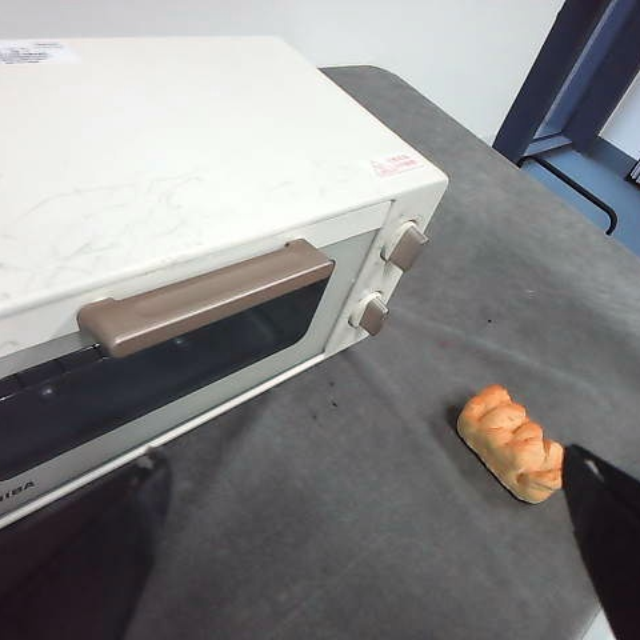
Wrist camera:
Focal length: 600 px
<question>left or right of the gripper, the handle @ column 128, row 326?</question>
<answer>From what I can see, left.</answer>
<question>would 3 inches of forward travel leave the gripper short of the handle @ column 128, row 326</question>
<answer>yes</answer>
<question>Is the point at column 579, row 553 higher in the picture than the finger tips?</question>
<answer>No.</answer>
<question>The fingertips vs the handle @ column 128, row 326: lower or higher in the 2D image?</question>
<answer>In the 2D image, the fingertips appear lower than the handle @ column 128, row 326.</answer>
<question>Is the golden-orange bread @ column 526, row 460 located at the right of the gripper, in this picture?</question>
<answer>yes</answer>
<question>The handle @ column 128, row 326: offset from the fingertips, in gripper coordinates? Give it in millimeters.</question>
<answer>The fingertips will meet the handle @ column 128, row 326 after a gripper-frame move of 105 millimeters to the left, 23 millimeters down and 141 millimeters forward.</answer>
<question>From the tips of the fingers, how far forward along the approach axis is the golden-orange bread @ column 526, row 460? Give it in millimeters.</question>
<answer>That'd be 323 millimeters.</answer>
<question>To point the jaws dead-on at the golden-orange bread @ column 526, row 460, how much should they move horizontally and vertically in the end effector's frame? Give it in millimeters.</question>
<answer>Move the gripper 129 millimeters to the right and 213 millimeters down.</answer>
